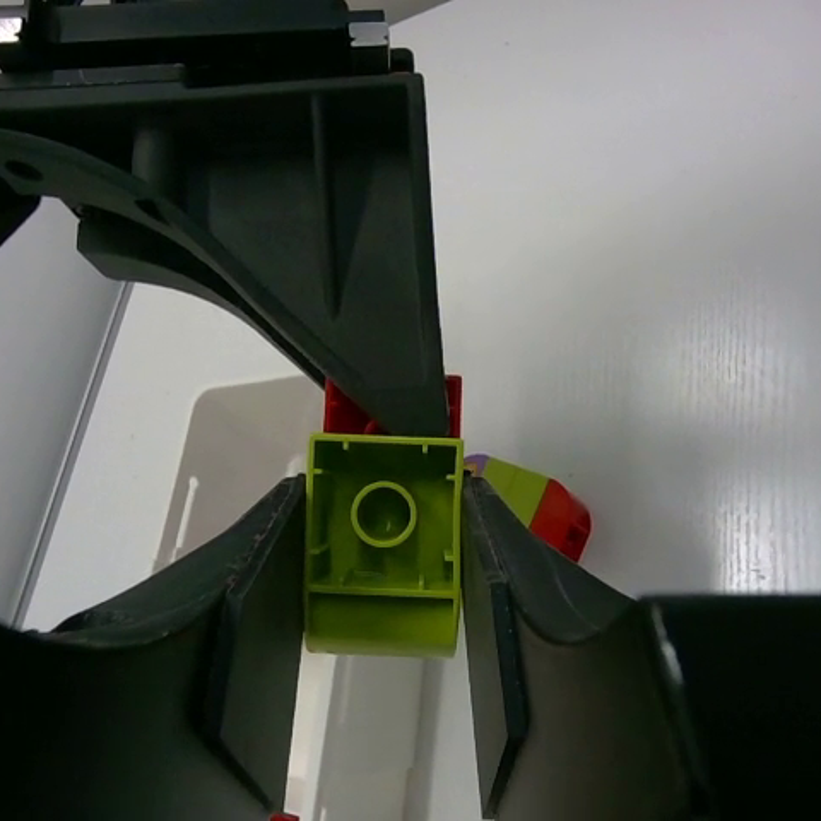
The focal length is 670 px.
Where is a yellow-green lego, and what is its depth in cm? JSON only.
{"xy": [383, 495], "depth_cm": 14.1}
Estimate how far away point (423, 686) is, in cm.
36.7
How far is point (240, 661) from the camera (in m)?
0.083
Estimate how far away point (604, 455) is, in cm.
36.4
